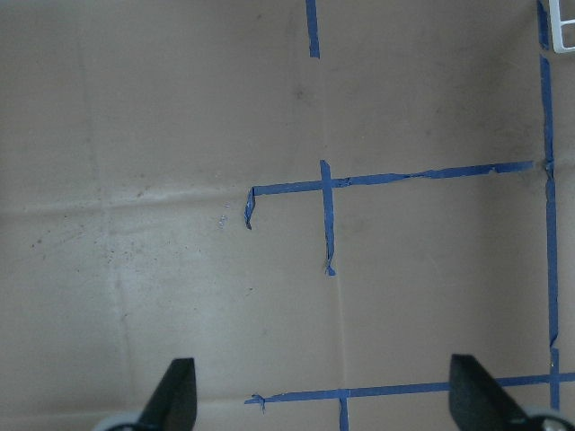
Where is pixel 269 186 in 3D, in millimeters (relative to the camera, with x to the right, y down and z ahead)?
(-22, -32, 459)

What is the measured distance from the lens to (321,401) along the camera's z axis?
482 mm

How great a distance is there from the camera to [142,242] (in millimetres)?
470

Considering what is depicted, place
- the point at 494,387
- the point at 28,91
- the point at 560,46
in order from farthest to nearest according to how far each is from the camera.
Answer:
the point at 28,91, the point at 560,46, the point at 494,387

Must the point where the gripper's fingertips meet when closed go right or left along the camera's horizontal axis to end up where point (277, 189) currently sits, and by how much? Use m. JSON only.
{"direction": "left", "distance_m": 0.025}

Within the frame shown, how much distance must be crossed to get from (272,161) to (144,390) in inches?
12.04

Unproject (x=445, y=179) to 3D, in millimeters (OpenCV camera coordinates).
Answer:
(168, -39, 452)

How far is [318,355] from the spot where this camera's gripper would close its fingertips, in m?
0.333

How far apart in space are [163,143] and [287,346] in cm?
26.6

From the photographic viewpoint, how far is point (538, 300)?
0.462 m

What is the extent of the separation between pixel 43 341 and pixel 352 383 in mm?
362

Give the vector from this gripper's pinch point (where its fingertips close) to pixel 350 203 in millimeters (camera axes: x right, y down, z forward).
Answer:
(56, -71, 298)

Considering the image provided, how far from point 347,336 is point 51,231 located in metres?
0.355

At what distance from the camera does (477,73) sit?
0.440m

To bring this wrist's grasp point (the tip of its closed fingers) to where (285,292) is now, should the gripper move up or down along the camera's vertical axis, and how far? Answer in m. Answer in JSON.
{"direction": "down", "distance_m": 0.029}

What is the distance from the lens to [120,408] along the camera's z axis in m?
0.491

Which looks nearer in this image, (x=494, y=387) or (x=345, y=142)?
(x=494, y=387)

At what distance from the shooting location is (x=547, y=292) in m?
0.461

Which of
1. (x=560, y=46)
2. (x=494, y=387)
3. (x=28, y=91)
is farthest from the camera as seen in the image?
(x=28, y=91)

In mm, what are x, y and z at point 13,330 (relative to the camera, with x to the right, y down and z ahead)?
(-323, 135, 486)

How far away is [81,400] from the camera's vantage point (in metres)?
0.492

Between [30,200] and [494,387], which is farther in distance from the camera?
[30,200]

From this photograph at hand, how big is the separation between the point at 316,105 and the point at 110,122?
0.743ft

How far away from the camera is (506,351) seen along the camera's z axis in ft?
1.538

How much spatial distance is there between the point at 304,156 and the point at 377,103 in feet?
0.316

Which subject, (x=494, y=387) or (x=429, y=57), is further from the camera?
(x=429, y=57)

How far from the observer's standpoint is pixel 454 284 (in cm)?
46.3
